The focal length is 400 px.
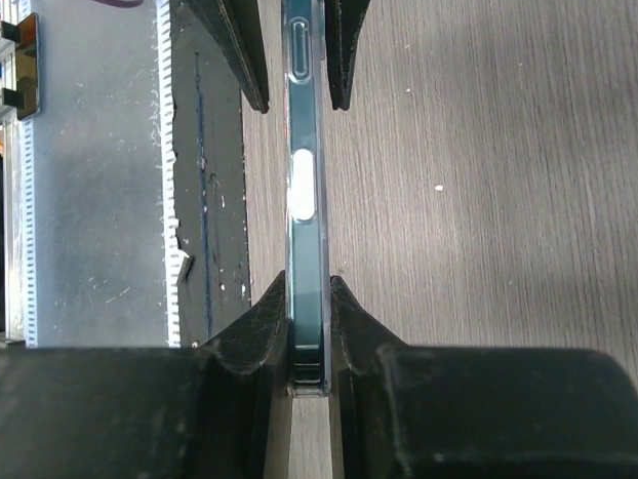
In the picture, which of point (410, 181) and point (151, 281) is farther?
point (151, 281)

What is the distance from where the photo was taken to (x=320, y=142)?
106 millimetres

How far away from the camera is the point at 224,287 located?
1.351 ft

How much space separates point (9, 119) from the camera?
0.697 metres

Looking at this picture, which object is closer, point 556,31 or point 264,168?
point 556,31

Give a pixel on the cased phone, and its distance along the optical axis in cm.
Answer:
[304,124], 10.6 cm

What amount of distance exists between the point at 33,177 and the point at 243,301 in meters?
0.495

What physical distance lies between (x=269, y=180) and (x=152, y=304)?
221 millimetres

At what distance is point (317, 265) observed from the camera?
3.94 inches

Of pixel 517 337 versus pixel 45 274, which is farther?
pixel 45 274

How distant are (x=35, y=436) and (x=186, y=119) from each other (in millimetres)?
456

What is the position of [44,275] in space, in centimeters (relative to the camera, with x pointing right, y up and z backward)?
(-43.0, -5.6, -62.3)

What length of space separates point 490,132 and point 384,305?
0.148 m

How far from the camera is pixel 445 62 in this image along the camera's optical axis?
11.46 inches

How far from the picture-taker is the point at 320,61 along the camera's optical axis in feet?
0.368

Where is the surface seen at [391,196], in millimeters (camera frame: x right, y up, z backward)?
(56, 34, -313)

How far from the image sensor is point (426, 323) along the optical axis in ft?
0.978

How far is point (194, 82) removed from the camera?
436mm
